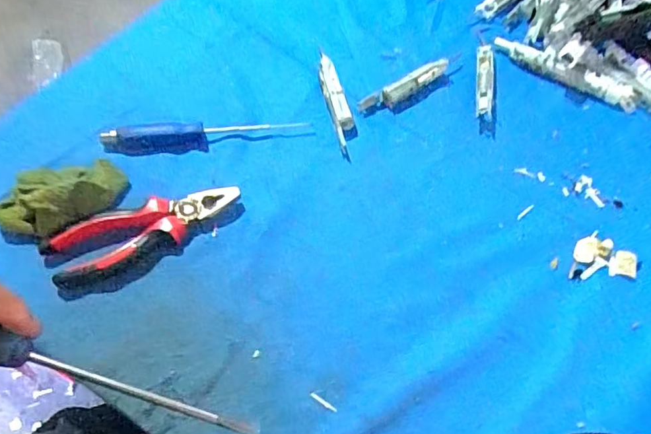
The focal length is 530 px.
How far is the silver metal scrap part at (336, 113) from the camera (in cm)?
53.6
